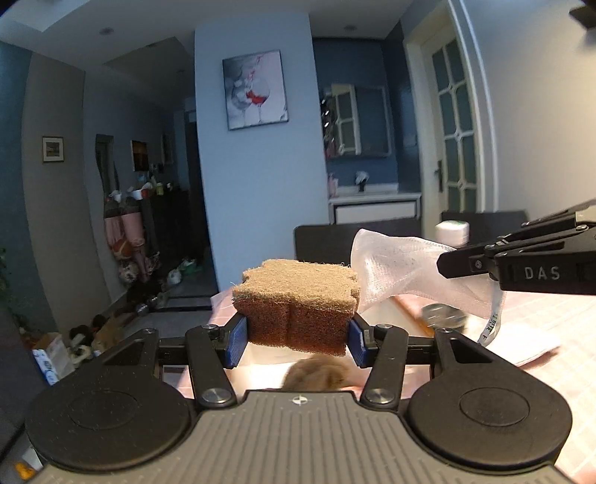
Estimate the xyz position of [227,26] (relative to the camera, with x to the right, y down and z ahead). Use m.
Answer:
(-0.595, -1.752, 1.616)

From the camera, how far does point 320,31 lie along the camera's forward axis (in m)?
2.02

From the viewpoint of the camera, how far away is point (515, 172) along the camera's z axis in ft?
3.37

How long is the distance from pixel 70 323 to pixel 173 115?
138.90 inches

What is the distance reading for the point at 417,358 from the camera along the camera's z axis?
0.09 meters

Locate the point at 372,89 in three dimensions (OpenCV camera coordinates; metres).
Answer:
(0.689, -1.548, 2.349)

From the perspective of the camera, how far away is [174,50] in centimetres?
203.4

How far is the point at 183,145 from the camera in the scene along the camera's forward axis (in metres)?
3.90

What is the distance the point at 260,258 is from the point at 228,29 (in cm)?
189.4

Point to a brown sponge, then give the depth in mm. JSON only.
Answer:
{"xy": [295, 299], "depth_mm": 135}

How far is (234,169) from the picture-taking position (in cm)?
195.2

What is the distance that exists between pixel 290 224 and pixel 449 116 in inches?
57.76

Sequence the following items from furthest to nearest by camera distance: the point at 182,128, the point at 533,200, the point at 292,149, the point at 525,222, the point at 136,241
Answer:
1. the point at 182,128
2. the point at 136,241
3. the point at 292,149
4. the point at 533,200
5. the point at 525,222

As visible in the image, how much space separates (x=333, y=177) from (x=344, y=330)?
254.2 centimetres

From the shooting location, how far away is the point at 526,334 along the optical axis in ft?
1.21

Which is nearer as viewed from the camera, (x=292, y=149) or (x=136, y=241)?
(x=292, y=149)

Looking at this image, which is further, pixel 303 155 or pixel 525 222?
pixel 303 155

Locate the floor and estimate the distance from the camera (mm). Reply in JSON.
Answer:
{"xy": [179, 317], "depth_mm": 2143}

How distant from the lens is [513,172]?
1045mm
